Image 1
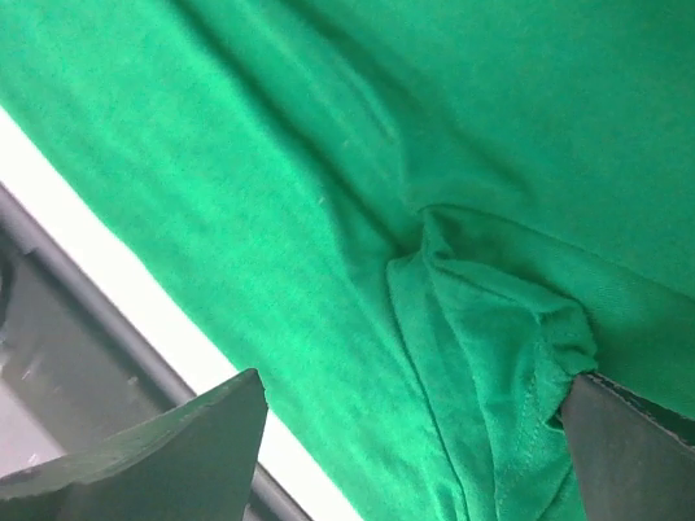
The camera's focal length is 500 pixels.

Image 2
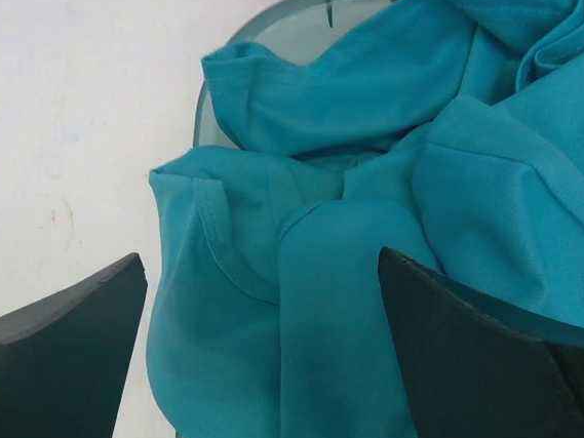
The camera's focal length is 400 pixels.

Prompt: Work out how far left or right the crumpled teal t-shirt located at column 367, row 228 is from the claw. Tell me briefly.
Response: Close to 4.7 centimetres right.

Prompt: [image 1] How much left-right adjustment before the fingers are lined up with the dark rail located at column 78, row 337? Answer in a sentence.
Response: It's 19.5 centimetres left.

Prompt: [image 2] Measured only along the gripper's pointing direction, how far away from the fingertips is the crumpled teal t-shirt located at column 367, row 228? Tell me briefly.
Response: 2.7 centimetres from the fingertips.

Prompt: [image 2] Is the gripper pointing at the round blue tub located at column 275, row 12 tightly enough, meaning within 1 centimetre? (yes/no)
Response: No

